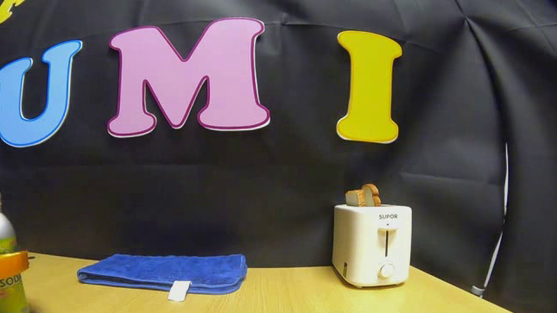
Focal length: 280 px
Operator: What's the camera depth reading for the surface at (x=116, y=88) in centimetres? Roughly is fine. Digits only.
Robot: 61
Operator: How far away from the viewer does the surface at (x=29, y=149) sit in centimetres? Roughly is fine. Digits only.
Robot: 58
Operator: I'd like the distance from the camera to the surface at (x=44, y=283). [centimetres] Roughly is fine. Digits only.
Robot: 37
Operator: Depth estimate for the surface at (x=272, y=180), please. [centimetres] Roughly is fine. Digits only.
Robot: 65
